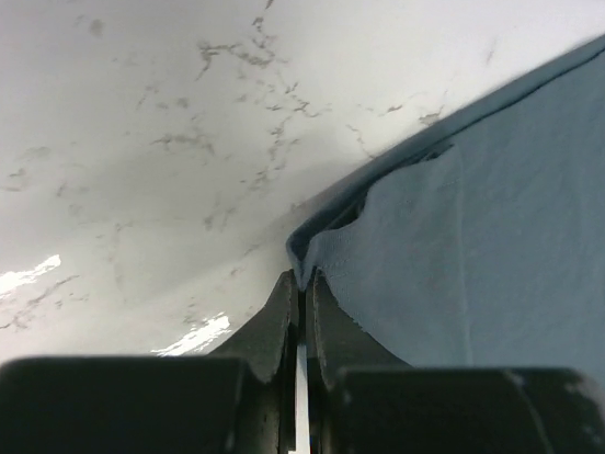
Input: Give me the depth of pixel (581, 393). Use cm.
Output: Around 3.4cm.
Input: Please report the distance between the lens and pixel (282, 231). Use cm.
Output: Around 16.7cm.
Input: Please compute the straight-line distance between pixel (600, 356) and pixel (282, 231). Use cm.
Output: Around 34.7cm.
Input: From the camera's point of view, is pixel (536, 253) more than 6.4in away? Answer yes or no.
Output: Yes.
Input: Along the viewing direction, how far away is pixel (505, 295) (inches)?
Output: Around 10.3in.
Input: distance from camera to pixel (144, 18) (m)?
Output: Around 0.118m.
